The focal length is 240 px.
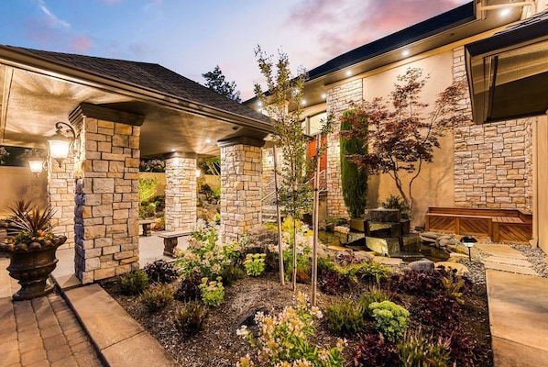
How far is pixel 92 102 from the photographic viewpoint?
3.36 m

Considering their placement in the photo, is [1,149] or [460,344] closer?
[460,344]

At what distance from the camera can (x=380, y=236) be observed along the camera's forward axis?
633cm

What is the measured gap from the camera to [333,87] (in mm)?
10180

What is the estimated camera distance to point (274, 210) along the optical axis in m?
9.17

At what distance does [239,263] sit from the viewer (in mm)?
3994

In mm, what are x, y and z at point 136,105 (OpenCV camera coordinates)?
(-2123, -1190, 3547)

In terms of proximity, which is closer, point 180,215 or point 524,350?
point 524,350

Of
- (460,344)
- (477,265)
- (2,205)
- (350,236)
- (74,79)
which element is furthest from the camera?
(2,205)

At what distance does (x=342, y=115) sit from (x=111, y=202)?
8.09 metres

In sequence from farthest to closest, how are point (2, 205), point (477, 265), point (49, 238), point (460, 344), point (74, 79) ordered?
point (2, 205) > point (477, 265) > point (49, 238) > point (74, 79) > point (460, 344)

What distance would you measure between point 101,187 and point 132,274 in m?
1.41

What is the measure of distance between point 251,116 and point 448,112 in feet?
21.2

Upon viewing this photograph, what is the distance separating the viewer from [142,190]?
8.83 m

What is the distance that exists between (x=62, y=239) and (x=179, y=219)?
14.4 ft

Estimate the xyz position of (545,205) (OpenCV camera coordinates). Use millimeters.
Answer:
(5115, 420, 4633)

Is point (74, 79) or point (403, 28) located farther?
point (403, 28)

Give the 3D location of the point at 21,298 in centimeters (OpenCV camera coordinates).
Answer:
(-349, 159, 316)

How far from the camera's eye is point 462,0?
8.79 m

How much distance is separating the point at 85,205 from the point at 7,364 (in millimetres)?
1923

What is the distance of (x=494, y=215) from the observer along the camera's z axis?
23.2 feet

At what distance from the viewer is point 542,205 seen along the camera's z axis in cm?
487

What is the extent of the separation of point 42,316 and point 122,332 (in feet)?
4.55
